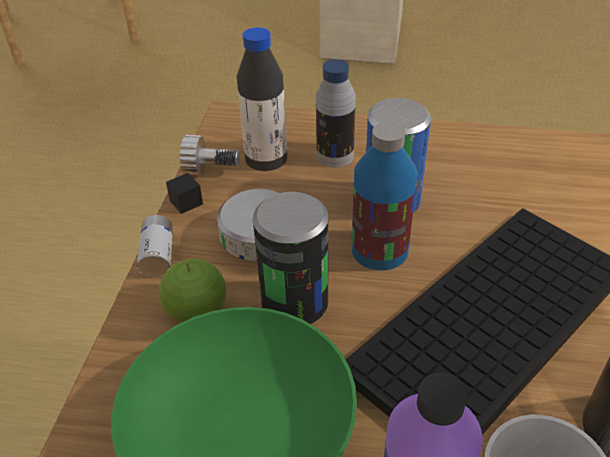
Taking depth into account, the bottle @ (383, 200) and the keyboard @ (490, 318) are one hundred fifty-one millimetres apart.
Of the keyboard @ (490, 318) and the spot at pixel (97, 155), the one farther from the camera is the spot at pixel (97, 155).
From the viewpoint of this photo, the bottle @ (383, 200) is six hundred forty-one millimetres away.
